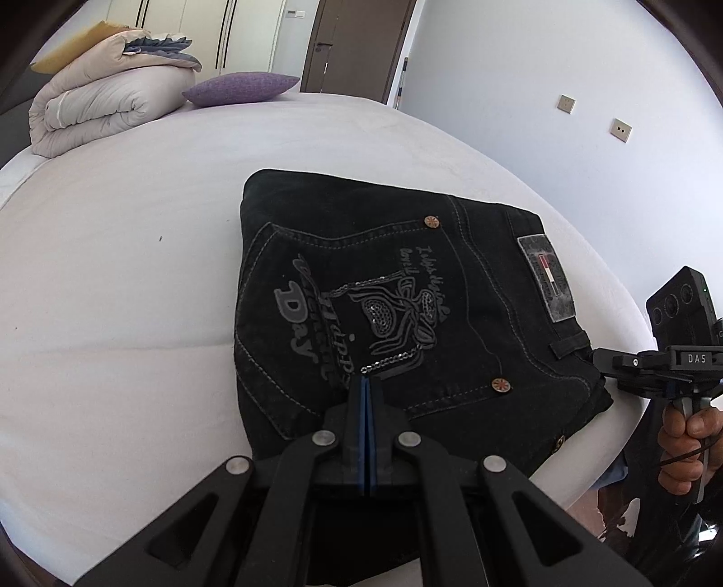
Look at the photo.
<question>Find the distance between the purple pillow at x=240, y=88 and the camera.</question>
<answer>Estimated at 65.6 cm.</answer>
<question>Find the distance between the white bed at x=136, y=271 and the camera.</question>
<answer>Estimated at 17.2 cm.</answer>
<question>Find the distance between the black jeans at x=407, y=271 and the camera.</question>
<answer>Estimated at 17.3 cm.</answer>
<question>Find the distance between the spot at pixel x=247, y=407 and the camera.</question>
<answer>Estimated at 10.7 cm.</answer>
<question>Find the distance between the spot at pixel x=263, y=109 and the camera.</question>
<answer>Estimated at 60.7 cm.</answer>
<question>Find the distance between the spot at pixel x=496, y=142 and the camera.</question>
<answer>Estimated at 138.3 cm.</answer>
